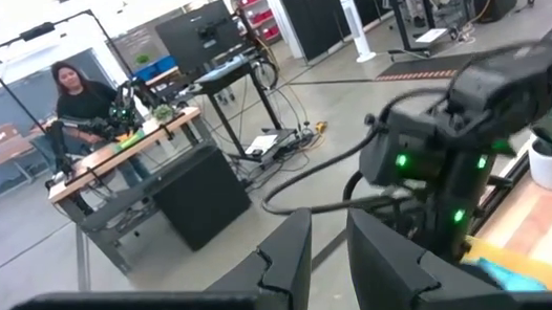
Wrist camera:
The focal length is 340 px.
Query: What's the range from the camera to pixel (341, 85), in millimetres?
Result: Its depth is about 4545 mm.
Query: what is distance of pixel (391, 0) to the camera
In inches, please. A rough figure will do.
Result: Close to 168 in.
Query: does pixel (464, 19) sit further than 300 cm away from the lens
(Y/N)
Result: Y
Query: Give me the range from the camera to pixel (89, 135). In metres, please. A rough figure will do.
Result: It's 2.94 m away.
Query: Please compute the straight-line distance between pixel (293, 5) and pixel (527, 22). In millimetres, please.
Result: It's about 3152 mm.
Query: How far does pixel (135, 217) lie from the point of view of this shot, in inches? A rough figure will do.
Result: The depth is 111 in.
